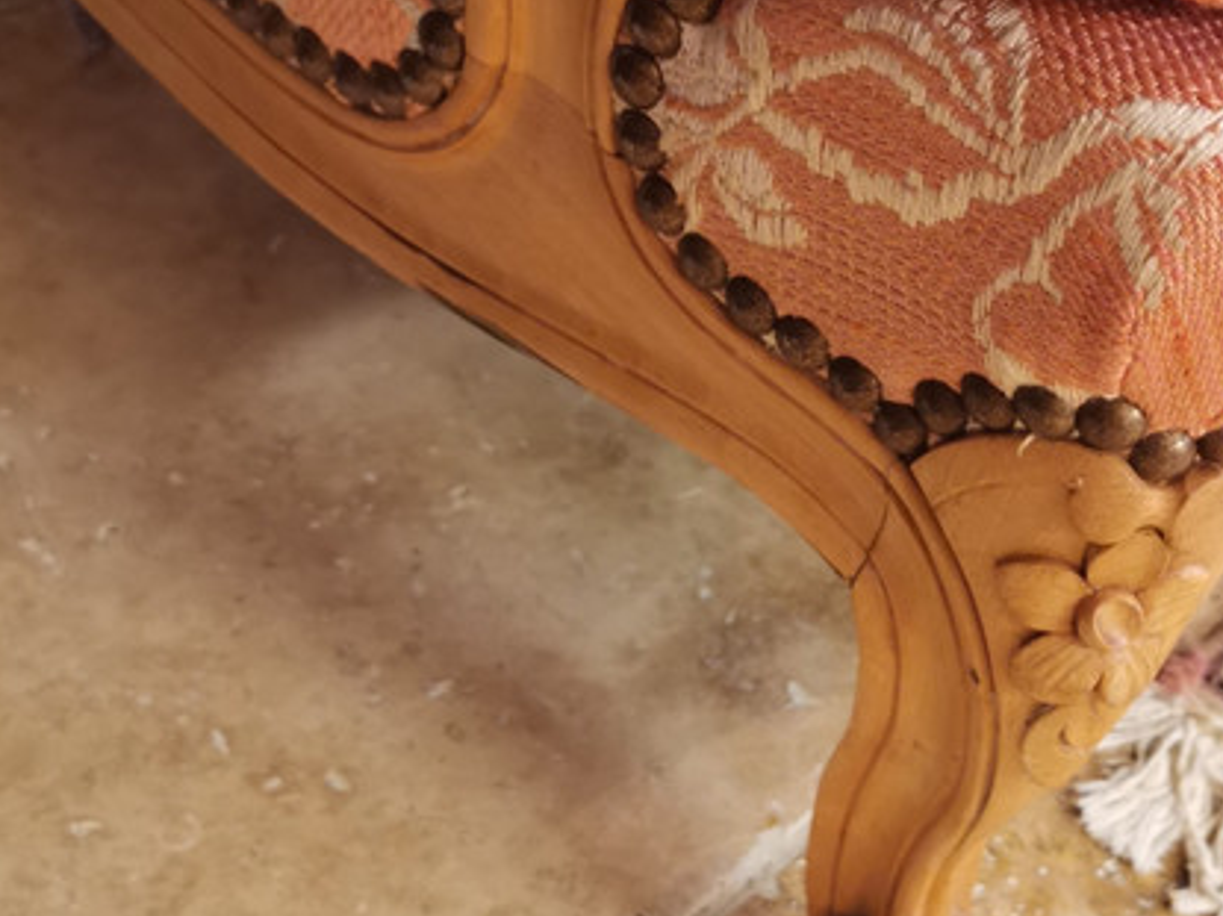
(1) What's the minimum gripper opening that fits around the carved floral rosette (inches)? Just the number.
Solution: 1.9
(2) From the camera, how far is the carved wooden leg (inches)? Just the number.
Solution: 27.1
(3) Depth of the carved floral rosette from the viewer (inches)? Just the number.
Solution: 25.5
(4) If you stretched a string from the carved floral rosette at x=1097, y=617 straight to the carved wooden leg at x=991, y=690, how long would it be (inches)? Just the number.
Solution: 2.0
